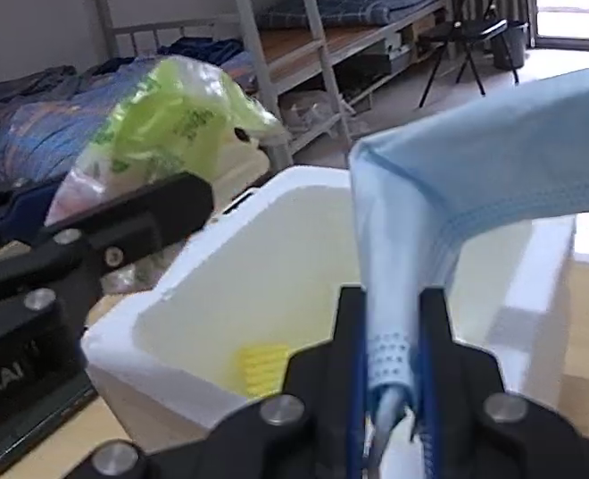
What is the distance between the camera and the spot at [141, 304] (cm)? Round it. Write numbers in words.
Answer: twenty-four centimetres
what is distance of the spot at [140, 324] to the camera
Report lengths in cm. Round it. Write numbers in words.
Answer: twenty-three centimetres
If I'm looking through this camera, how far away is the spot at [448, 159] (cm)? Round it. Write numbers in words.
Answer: fourteen centimetres
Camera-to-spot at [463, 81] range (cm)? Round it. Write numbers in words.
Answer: two hundred ninety-four centimetres
